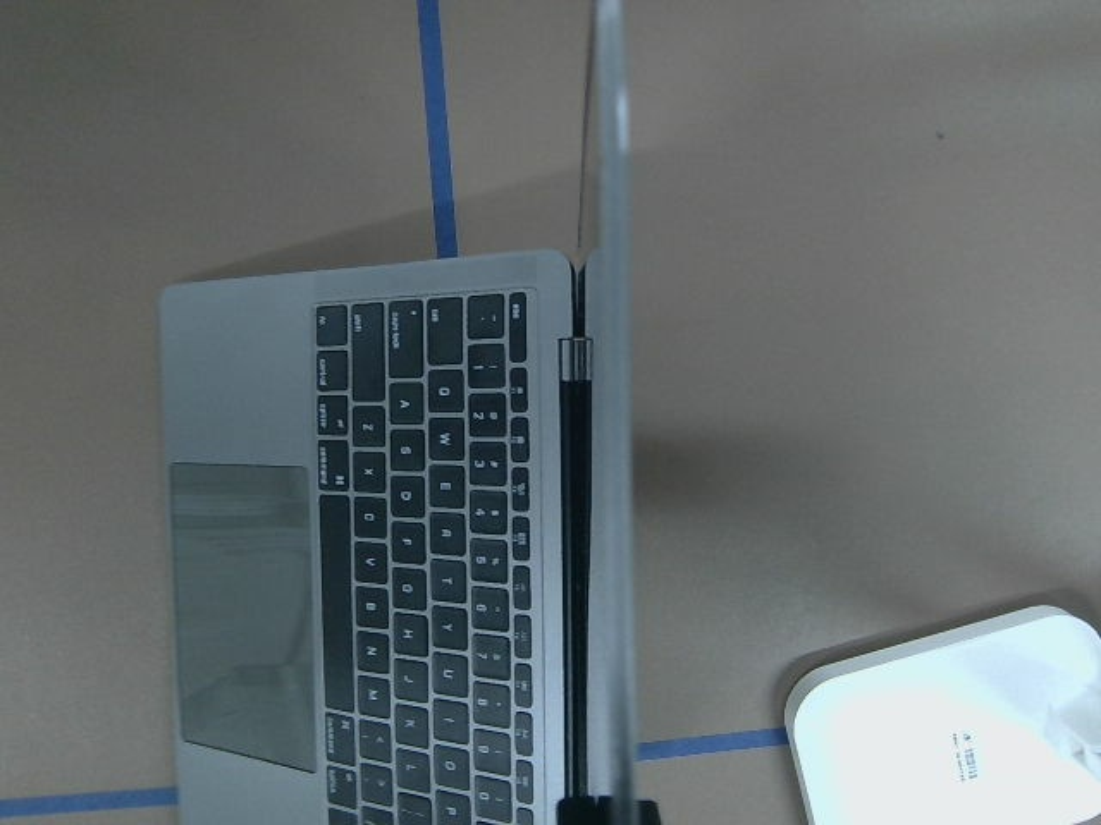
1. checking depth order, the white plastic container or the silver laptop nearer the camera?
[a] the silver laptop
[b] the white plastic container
a
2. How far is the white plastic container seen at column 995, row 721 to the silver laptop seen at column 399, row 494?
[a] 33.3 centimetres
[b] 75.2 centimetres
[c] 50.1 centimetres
a
